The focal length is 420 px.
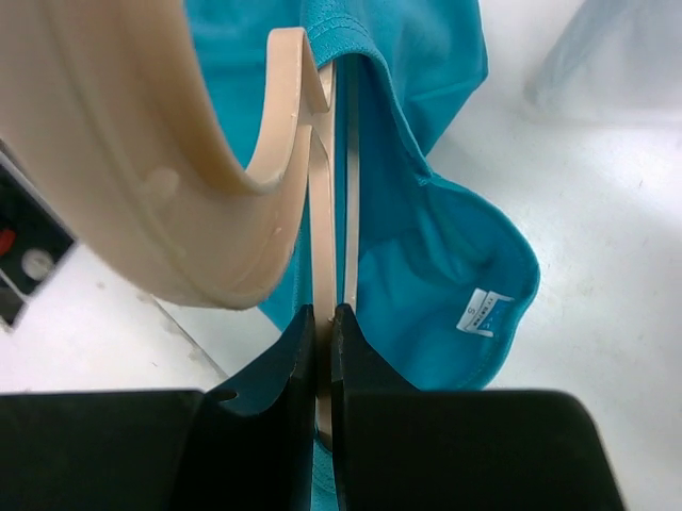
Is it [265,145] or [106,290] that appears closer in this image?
[265,145]

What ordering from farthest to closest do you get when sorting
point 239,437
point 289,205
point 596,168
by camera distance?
point 596,168 > point 289,205 > point 239,437

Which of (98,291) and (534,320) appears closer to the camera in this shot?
(534,320)

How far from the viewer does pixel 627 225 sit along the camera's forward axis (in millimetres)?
335

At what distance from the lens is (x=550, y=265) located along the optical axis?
340mm

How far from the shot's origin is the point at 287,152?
0.104 m

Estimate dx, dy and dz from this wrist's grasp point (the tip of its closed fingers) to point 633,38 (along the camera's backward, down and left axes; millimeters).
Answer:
(-96, -149, -176)

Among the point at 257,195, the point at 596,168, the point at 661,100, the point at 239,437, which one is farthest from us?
the point at 596,168

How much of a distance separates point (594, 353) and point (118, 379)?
0.411m

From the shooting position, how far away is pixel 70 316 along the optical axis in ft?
1.321

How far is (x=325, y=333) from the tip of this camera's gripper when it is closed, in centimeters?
3.3

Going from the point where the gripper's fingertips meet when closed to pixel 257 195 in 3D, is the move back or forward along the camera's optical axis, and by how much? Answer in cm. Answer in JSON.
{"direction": "back", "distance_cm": 6.0}

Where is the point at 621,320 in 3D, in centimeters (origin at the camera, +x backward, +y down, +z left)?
(-32.7, 4.9, -21.9)

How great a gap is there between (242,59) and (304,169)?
300 mm

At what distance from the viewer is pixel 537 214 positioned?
0.346m

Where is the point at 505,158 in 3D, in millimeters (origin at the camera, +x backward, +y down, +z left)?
(-356, -85, -138)

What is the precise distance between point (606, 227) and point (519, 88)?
138mm

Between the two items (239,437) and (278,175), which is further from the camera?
(278,175)

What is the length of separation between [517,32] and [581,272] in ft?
0.708

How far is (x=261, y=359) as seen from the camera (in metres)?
0.095

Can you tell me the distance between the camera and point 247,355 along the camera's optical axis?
1.215 feet

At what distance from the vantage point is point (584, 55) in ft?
0.903

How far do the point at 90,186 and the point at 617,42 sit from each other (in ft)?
1.010

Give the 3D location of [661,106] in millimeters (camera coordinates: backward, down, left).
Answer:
(-320, -117, -244)

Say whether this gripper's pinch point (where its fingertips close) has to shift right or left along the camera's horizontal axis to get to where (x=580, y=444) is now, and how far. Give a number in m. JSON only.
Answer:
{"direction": "right", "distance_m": 0.023}

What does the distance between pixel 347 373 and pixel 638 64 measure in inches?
11.58

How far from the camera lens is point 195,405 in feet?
0.109
